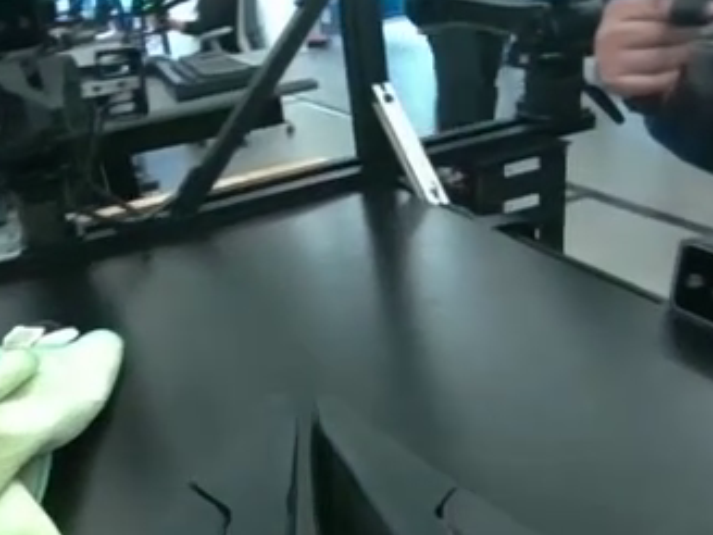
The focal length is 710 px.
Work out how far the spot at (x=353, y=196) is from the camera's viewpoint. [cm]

74.4 centimetres

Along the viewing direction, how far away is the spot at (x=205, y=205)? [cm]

75.2 centimetres

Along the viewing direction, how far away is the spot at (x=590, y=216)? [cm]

310.4 centimetres

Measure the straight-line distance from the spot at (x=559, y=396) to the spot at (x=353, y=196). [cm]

39.5 centimetres

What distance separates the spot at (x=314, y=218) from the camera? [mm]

701 millimetres

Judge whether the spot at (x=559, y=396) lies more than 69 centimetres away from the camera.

nope

